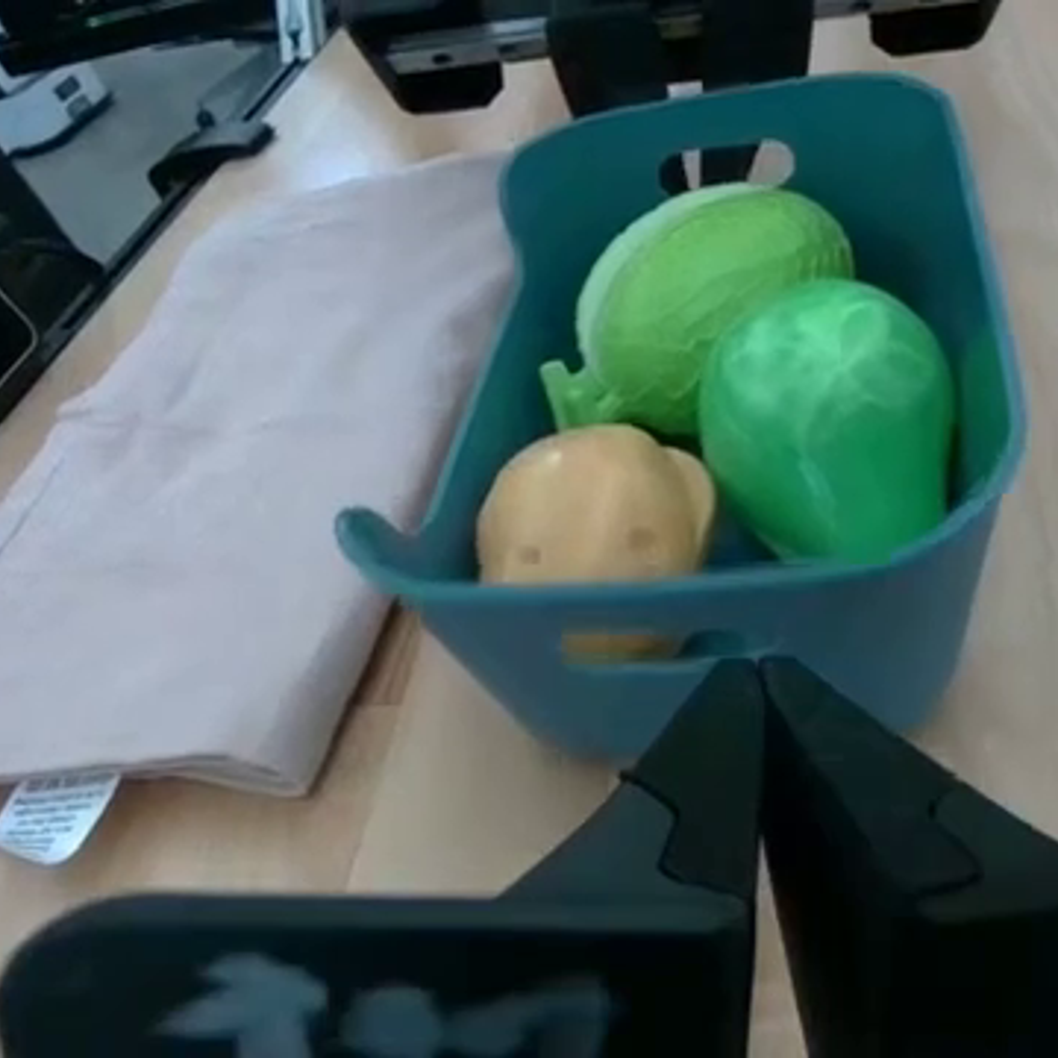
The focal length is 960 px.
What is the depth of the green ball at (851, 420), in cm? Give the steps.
Physical size ≈ 4.6 cm
Edges: (700, 420), (953, 420)
Apparent size = 953 − 700 = 253 px
Depth = focal length × physical size / apparent size = 960 × 4.6 / 253 = 17.5 cm
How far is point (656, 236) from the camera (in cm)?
20.7
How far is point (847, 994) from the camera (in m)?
0.070
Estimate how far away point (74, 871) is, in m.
0.183
